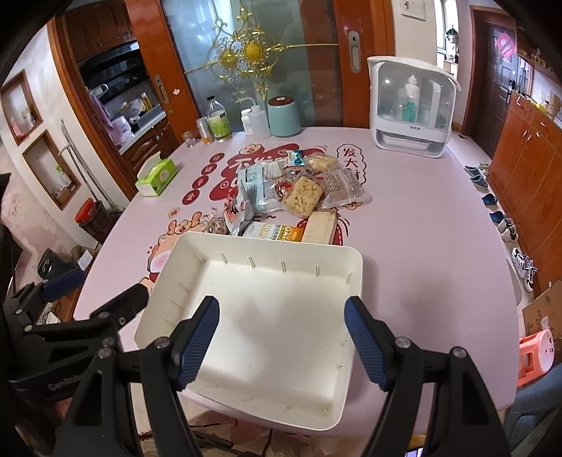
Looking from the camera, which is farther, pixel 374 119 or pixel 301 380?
pixel 374 119

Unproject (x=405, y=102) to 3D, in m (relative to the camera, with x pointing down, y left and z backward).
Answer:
(-0.392, -0.348, -0.434)

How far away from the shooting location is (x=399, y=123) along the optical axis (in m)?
0.467

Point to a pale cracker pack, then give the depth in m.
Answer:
(319, 224), 0.415 m

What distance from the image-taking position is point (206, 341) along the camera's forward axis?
0.097 meters

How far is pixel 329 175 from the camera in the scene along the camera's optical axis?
461mm

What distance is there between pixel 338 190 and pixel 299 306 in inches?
9.74

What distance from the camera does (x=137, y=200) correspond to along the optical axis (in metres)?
0.635

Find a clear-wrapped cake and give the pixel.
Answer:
(345,187)

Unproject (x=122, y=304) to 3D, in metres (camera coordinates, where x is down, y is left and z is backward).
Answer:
(0.039, 0.099, -0.102)

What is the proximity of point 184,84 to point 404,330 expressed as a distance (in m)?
1.040

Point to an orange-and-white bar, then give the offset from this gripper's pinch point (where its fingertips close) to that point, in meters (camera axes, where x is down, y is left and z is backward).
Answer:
(277, 232), offset (-0.055, 0.009, -0.287)

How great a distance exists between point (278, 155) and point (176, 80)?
1.903 ft

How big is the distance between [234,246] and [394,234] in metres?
0.310

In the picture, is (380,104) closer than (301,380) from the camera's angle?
No

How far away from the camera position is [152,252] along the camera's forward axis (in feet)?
1.541

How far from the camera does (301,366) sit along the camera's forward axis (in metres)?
0.282

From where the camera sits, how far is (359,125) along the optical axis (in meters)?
0.683

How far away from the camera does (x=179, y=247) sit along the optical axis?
358mm
